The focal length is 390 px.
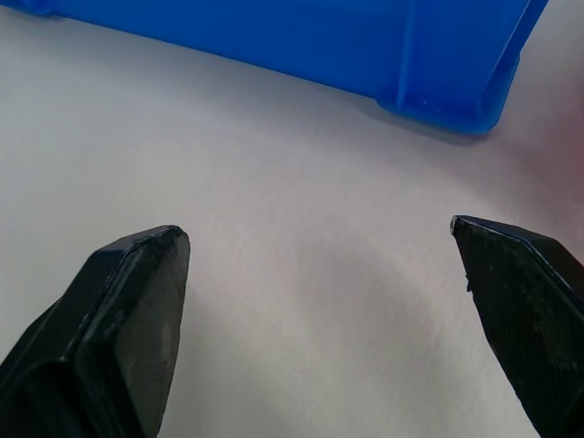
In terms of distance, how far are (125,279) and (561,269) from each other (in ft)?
0.239

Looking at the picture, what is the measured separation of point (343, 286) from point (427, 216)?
46 mm

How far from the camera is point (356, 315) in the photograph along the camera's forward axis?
14.1 cm

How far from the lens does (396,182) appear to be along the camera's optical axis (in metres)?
0.167

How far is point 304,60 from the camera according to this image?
7.29 inches

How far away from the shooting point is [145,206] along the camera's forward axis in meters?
0.173

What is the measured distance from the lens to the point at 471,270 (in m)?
0.090

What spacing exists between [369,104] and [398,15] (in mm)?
54

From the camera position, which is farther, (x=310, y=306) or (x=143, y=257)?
(x=310, y=306)

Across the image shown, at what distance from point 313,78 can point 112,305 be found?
16.2 cm

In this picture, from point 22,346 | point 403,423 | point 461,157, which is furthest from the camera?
point 461,157

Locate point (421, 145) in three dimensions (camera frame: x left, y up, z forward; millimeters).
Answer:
(-59, 33, 173)

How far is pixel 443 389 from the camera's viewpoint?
124 millimetres

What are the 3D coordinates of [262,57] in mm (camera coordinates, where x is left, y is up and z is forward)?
(15, 82, 196)

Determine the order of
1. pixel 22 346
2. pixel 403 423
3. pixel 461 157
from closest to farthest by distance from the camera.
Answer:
pixel 22 346 → pixel 403 423 → pixel 461 157

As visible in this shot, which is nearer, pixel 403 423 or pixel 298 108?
pixel 403 423

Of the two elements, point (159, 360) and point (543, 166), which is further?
point (543, 166)

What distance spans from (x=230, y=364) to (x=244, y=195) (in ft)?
0.231

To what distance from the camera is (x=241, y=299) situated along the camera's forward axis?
0.149 meters

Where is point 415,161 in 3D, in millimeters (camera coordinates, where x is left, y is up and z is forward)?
(-55, 26, 171)

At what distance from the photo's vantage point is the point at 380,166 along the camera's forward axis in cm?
17.2

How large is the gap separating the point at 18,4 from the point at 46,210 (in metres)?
0.160

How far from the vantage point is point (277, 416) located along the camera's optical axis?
0.127 meters
